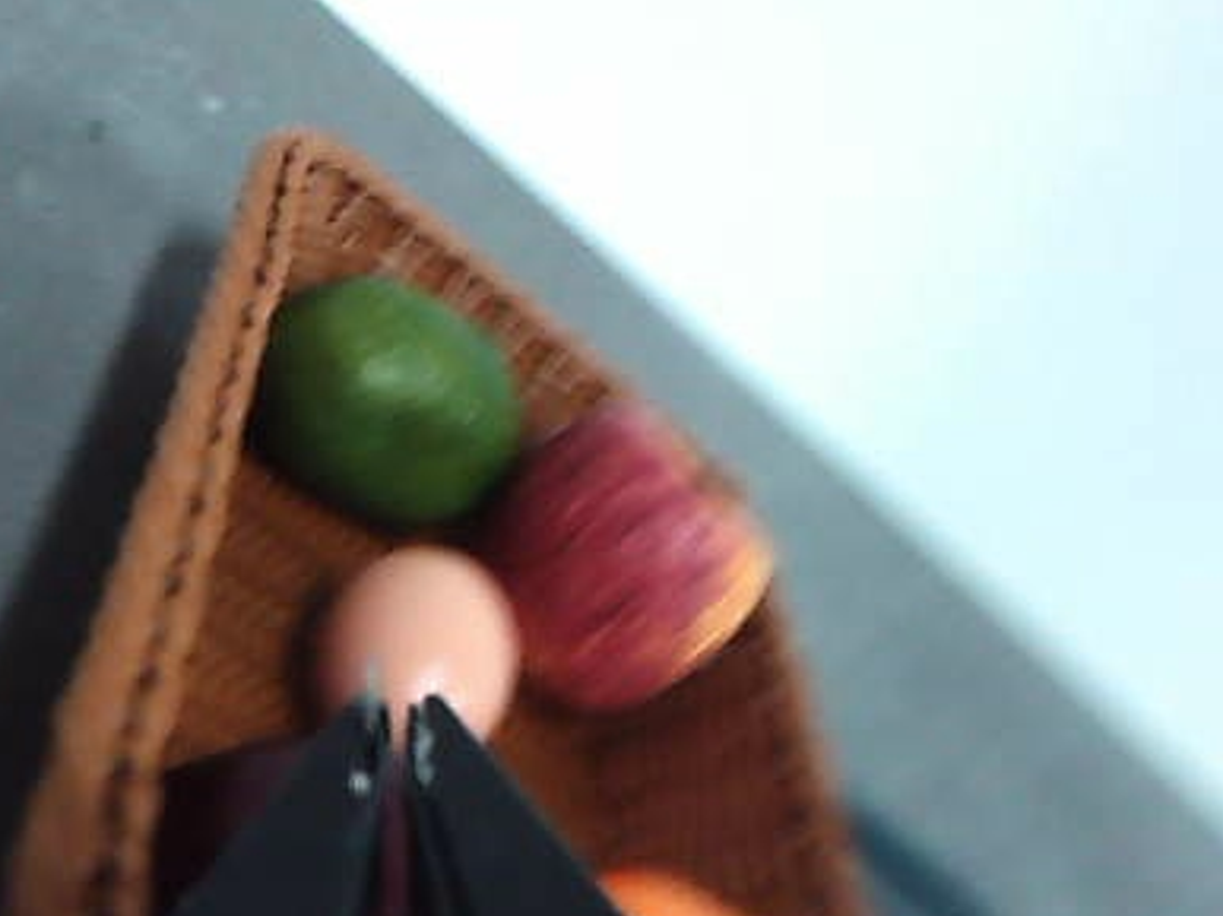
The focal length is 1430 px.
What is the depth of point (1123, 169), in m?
0.746
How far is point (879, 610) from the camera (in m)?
0.707
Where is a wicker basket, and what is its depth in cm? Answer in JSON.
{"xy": [708, 781], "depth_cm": 36.7}
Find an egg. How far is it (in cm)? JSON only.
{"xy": [419, 622], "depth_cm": 30.7}
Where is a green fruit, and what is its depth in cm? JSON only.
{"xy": [384, 407], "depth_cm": 34.8}
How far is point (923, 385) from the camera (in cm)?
81.8
